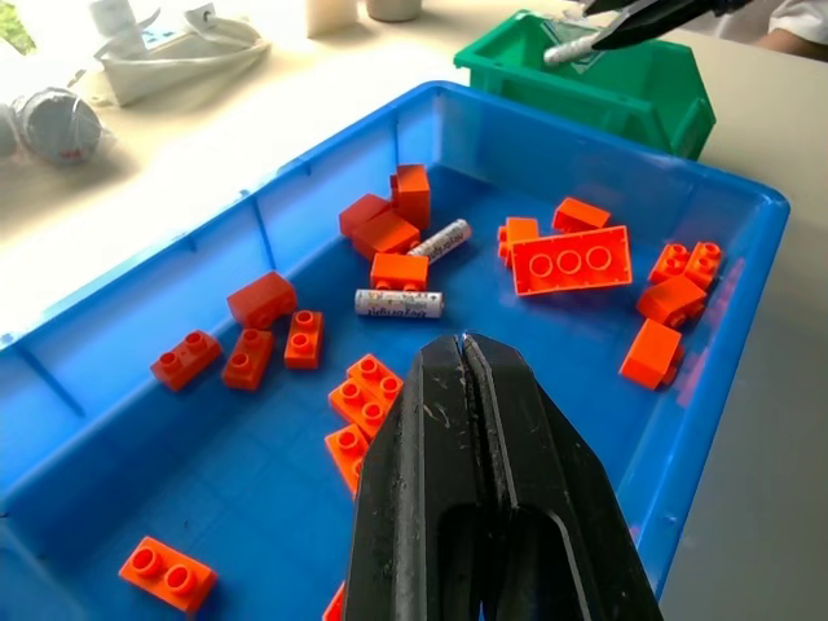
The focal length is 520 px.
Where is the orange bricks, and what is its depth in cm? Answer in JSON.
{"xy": [569, 259], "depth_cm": 27.1}
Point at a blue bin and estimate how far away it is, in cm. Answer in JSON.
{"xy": [725, 337], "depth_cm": 19.7}
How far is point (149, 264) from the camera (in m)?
0.23
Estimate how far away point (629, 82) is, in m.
0.39
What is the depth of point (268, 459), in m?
0.22
